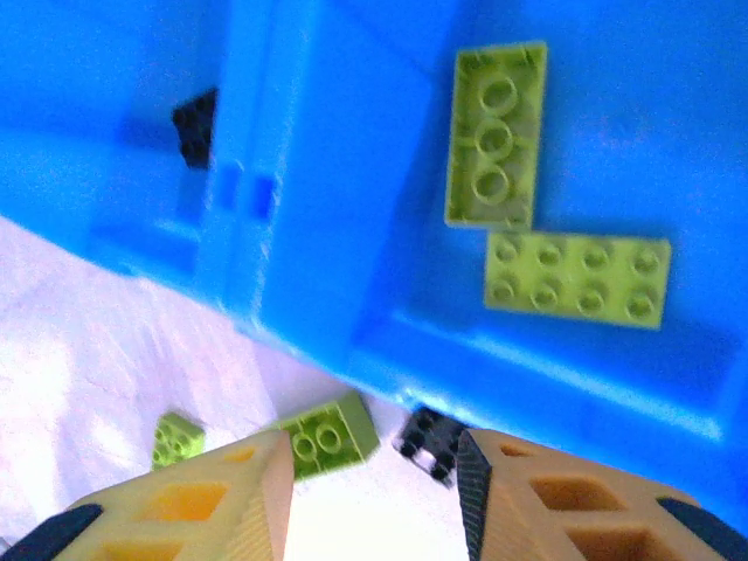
If you stuck a marker halfway between the green brick at pixel (333, 437) and the green lego at pixel (598, 279), which side of the marker would the green brick at pixel (333, 437) be on, left or right?
left
Suppose a tracker confused the two and placed the green lego at pixel (598, 279) at the green brick at pixel (333, 437)'s location. In the image, is its error toward the left or right?
left
